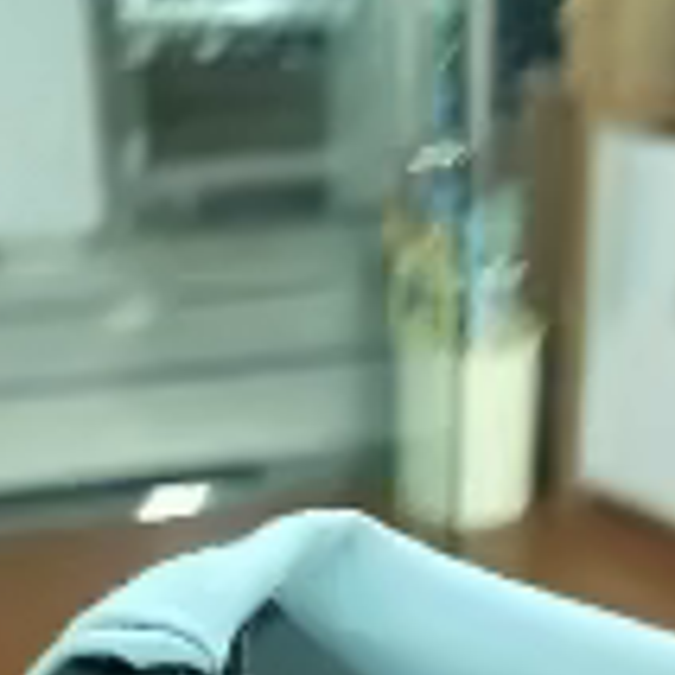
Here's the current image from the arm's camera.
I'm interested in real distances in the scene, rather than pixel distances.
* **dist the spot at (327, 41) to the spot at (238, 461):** 0.66 m.
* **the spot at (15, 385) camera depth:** 2.22 m.
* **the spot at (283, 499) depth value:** 2.31 m.
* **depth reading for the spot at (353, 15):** 2.21 m.
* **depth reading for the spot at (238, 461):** 2.38 m.
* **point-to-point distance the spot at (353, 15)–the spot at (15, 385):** 0.72 m.
